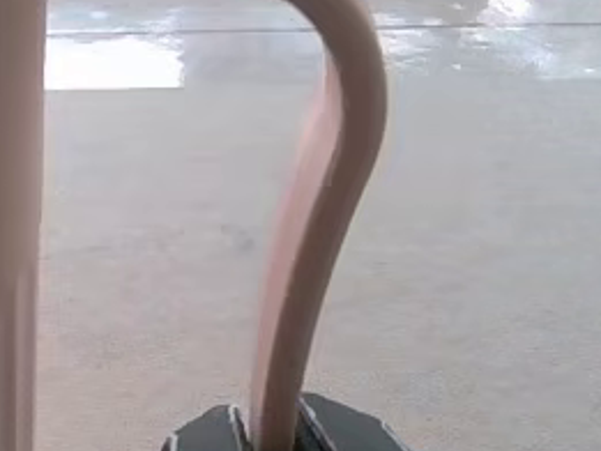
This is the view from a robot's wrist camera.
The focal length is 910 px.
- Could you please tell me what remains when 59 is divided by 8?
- A remainder of 3.
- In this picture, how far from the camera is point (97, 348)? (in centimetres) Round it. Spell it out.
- sixteen centimetres
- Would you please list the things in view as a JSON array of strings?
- ["curved pinkish-brown bar", "upright pinkish-brown bar at the left edge", "grey surface", "bright white patches near the top", "dark grey gripper tips"]
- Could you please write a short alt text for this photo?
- A curved, pinkish-brown bar rises in front of a plain grey surface, with dark gripper tips at the bottom edge.
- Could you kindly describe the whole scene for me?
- A smooth, pinkish-brown bar curves up through the middle of the view, and a similar upright bar runs along the left edge. Behind them is a mostly plain grey surface with bright white patches near the top. Dark grey tips, probably the gripper's, show at the bottom.
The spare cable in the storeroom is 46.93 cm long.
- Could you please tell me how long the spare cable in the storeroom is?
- The spare cable in the storeroom is 46.93 cm long.
